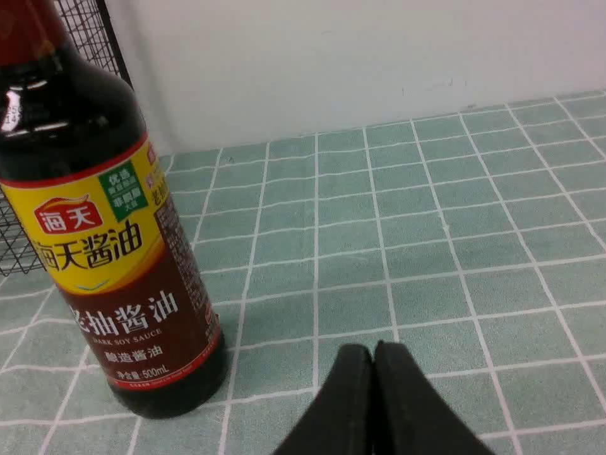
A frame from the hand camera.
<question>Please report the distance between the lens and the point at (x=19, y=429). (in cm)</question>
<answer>approx. 32.7 centimetres</answer>
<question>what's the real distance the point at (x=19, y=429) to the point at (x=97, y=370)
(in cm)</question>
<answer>approx. 5.0 centimetres</answer>
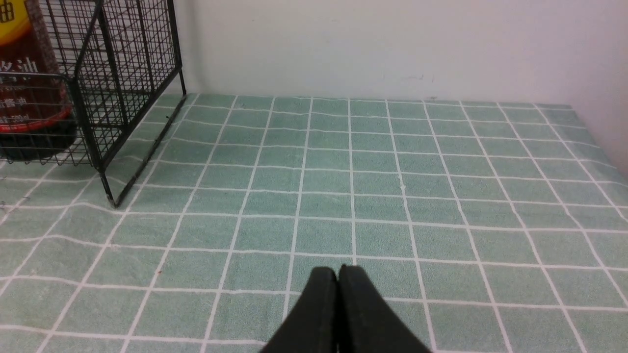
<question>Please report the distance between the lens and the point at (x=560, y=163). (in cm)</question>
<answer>approx. 47.7 centimetres</answer>
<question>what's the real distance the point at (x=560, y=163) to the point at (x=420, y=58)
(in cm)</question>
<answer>approx. 20.3 centimetres</answer>
